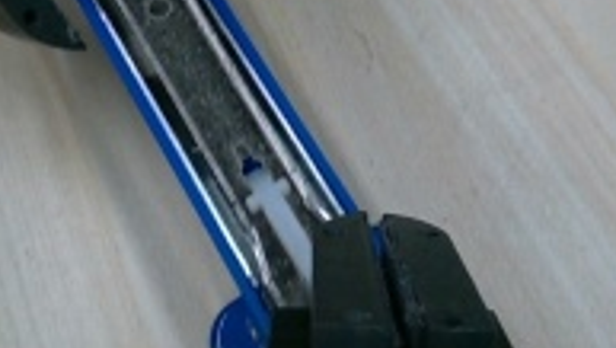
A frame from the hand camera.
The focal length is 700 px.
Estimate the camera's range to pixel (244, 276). 113 millimeters
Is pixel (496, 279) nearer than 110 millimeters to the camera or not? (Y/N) N
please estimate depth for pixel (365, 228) 101 millimeters
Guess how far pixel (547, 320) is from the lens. 147 millimeters
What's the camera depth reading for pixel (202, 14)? 142 millimeters
